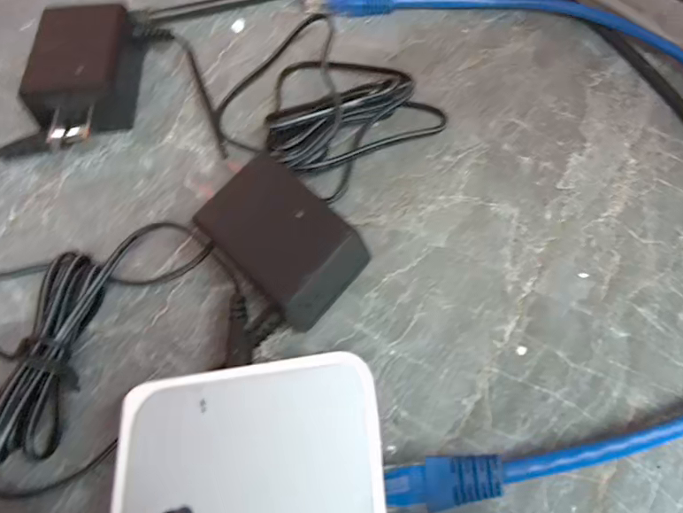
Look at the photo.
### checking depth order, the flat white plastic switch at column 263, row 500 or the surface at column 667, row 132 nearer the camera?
the flat white plastic switch at column 263, row 500

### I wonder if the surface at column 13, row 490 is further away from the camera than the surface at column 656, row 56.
no

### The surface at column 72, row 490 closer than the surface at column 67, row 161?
yes

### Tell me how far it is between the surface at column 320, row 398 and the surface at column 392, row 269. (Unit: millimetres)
61 millimetres

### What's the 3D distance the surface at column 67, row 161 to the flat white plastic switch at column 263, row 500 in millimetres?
165 millimetres

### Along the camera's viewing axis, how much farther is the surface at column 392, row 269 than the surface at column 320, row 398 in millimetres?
45 millimetres

